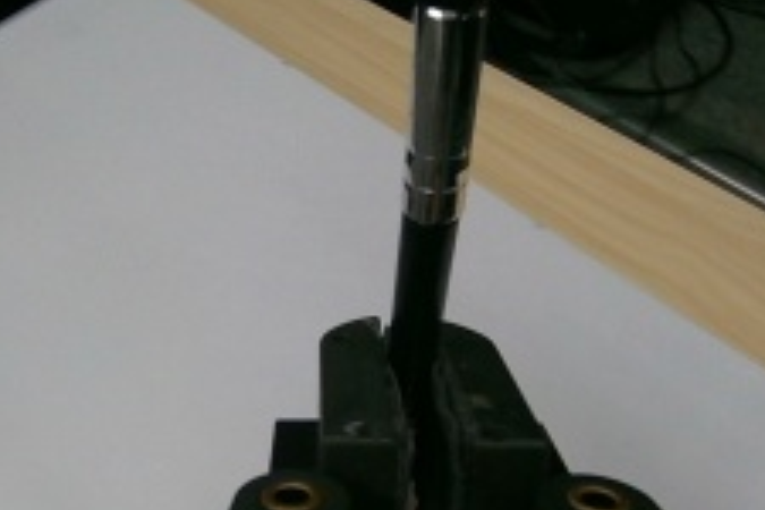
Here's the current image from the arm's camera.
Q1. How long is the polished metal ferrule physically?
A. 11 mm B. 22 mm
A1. B. 22 mm

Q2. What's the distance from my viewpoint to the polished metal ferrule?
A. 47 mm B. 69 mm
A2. B. 69 mm

